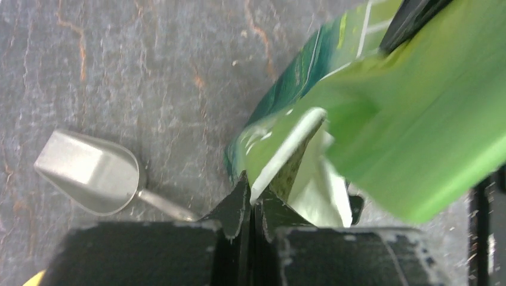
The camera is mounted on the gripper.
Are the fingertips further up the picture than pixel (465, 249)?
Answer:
yes
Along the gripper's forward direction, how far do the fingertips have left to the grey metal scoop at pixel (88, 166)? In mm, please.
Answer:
about 105 mm
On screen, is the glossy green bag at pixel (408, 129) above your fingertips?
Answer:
yes
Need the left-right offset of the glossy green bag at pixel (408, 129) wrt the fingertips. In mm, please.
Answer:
52 mm to the right
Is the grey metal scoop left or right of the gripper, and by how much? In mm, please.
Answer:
212 mm to the left
